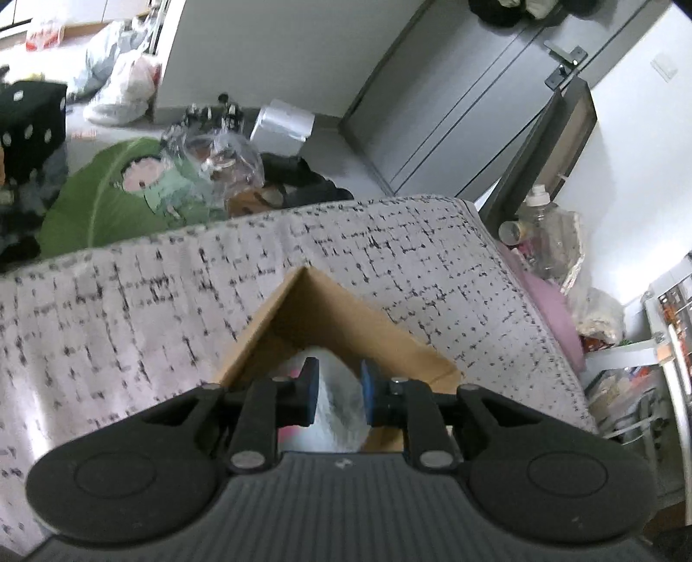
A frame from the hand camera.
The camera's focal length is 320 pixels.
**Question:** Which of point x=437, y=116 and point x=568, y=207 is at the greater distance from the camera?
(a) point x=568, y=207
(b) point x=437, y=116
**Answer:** (b)

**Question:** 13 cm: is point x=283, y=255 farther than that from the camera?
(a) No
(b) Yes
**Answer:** (b)

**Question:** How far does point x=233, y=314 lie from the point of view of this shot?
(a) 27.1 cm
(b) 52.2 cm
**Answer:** (a)

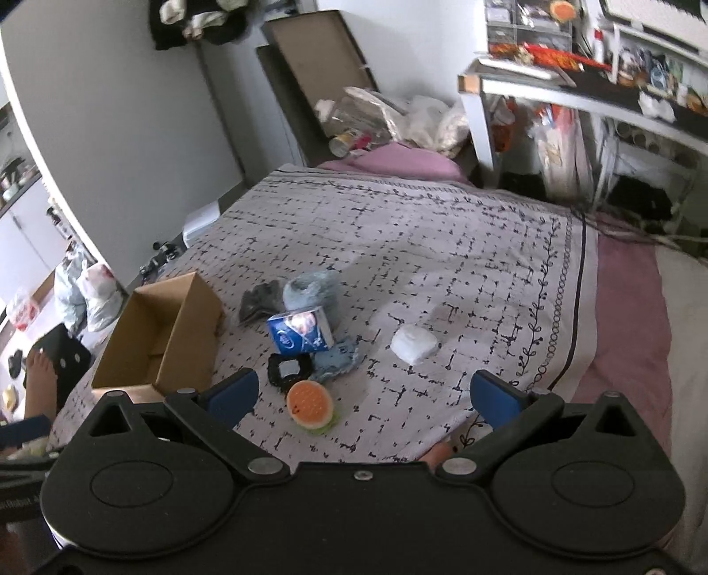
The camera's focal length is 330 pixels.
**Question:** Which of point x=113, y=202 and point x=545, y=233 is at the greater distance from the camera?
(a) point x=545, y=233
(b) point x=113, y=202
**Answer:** (b)

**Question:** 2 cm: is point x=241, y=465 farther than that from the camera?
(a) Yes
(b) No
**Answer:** (a)

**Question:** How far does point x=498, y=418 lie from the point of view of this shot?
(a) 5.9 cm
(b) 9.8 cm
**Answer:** (b)

